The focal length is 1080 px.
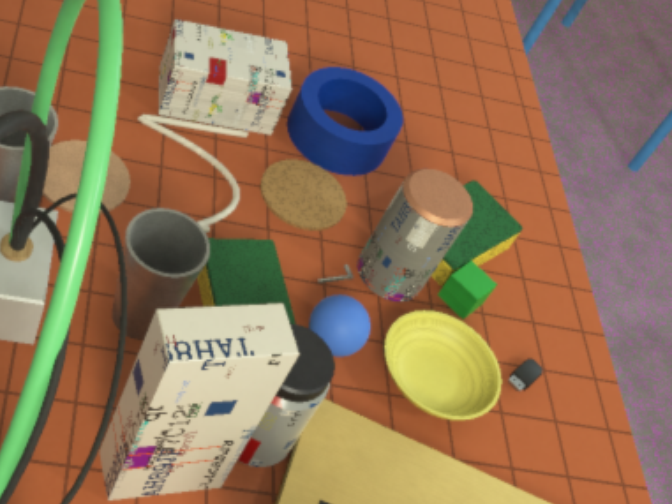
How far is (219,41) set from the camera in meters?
1.068

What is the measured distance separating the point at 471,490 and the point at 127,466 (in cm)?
29.7

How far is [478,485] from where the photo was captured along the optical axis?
922 millimetres

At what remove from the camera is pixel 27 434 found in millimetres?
567

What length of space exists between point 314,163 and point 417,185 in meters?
0.180

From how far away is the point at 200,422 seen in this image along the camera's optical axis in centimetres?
74.8

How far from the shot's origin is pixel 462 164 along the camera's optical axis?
1.188 m

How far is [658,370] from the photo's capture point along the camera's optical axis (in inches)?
90.33

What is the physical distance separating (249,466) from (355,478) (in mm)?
85

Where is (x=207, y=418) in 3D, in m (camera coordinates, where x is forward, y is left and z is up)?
(0.747, 0.088, -0.113)

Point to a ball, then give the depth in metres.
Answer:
(341, 323), 0.927 metres

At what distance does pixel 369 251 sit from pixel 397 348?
0.093 metres

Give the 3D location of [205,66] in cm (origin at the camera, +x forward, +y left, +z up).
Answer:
(103.8, 12.7, 18.1)

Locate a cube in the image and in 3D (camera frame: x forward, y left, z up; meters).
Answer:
[466,289], at (1.026, -0.120, -0.034)

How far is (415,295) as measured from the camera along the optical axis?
3.381 feet

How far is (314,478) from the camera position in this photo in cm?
87.0
